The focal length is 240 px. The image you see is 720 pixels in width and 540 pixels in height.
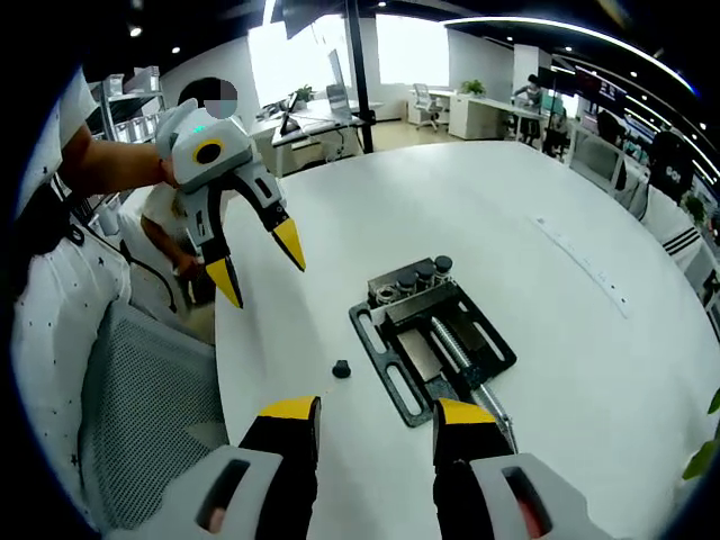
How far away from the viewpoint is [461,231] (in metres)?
0.368

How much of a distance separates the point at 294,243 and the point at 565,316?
0.348 meters

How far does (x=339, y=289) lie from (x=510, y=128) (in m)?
4.495

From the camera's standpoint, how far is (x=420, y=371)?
0.204 m

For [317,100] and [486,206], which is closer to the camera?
[486,206]

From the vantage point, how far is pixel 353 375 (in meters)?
0.232

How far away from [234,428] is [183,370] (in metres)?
0.096

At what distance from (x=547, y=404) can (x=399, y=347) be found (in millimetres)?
181

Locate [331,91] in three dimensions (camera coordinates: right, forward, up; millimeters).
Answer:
(-140, 632, 687)

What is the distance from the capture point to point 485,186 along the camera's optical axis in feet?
1.550

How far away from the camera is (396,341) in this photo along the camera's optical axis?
0.233 meters

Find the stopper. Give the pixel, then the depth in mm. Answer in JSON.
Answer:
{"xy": [341, 367], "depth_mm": 225}

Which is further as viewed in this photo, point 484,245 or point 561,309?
point 484,245

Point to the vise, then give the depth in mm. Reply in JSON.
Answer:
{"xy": [432, 331], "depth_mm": 228}

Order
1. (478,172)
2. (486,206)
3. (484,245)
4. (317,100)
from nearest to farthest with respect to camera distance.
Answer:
(484,245) < (486,206) < (478,172) < (317,100)

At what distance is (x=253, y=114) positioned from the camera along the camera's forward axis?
9.287 ft

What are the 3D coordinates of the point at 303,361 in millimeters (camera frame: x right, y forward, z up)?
(-74, 246, -84)

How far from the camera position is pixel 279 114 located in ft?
6.952

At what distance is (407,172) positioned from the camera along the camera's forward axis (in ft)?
1.738
